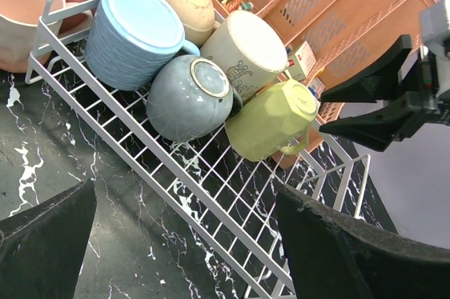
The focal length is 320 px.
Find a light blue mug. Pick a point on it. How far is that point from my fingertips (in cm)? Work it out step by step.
Where the fingertips would meet: pixel (184, 190), depth ≈ 14.9 cm
Light blue mug: pixel (138, 32), depth ≈ 32.7 cm
Forward = object depth − fingertip depth = 32.7 − 14.9 = 17.8 cm
Right of the fingertips ≈ -5.0 cm
Down from the fingertips ≈ -14.3 cm
Straight-line distance = √(forward² + right² + down²) = √(17.8² + (-5.0)² + (-14.3)²) = 23.4 cm
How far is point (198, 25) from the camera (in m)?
0.407
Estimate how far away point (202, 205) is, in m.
0.439
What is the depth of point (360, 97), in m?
0.408
